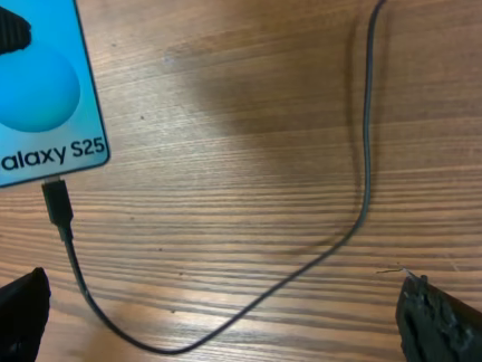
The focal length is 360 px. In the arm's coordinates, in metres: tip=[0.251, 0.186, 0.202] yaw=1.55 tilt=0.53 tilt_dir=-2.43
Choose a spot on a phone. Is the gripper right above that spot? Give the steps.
Phone: pixel (25, 95)
Where the gripper would land: (321, 192)
Offset right in the image ≈ -0.132 m
Offset up in the image ≈ 0.064 m
Image right, in the arm's axes = (cos(yaw), sin(yaw)) = (cos(1.55), sin(1.55)) = (0.021, 1.000)
Image up, in the arm's axes = (-sin(yaw), cos(yaw)) = (-1.000, 0.021)
Move = offset right · image right + offset up · image up = -0.132 · (0.021, 1.000) + 0.064 · (-1.000, 0.021) = (-0.067, -0.131) m
Goal = tip + move = (0.251, 0.186) + (-0.067, -0.131) = (0.184, 0.055) m
Length of the move = √((-0.067)² + (-0.131)²) = 0.147 m
Lined up (within 0.02 m)? 0.147 ≥ 0.02, so no
